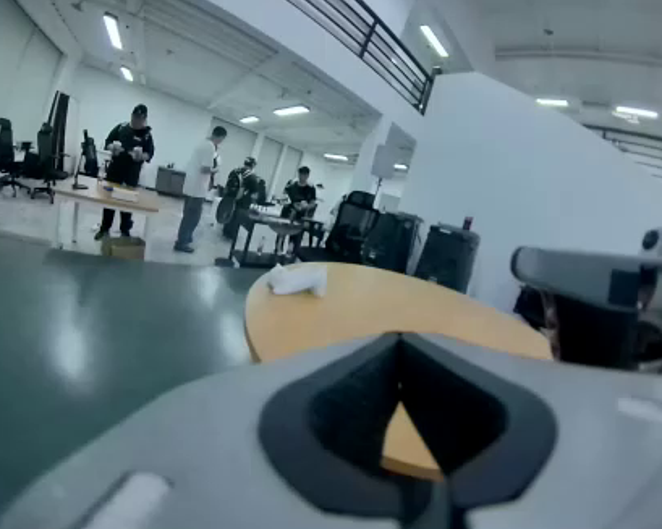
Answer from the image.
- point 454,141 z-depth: 2.847 meters.
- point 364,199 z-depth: 2.419 meters.
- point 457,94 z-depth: 2.781 meters.
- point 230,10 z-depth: 1.445 meters.
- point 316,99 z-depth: 3.149 meters.
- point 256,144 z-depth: 4.884 meters.
